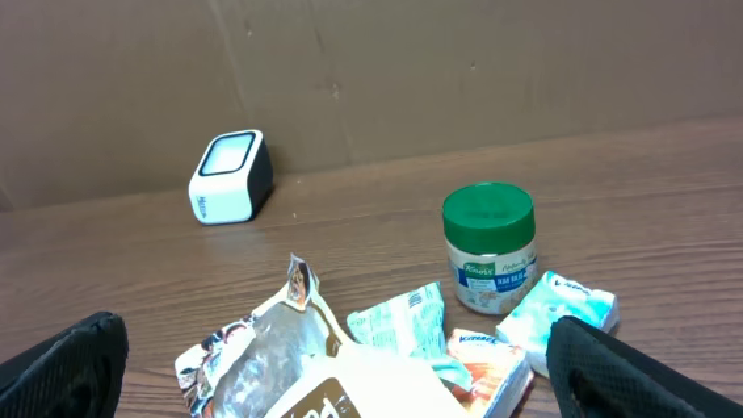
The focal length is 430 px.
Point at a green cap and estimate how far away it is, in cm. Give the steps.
Pixel: (487, 209)
Edges: (444, 218), (533, 218)
Size in the image = 533 − 444 = 89 px
Real size ≈ 6.2 cm
Depth = focal length × real size / size in the image = 430 × 6.2 / 89 = 30.0 cm
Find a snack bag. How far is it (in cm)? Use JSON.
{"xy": [494, 359], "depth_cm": 26.3}
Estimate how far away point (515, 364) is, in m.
0.260
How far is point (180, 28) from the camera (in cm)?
62.9
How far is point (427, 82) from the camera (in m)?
0.585
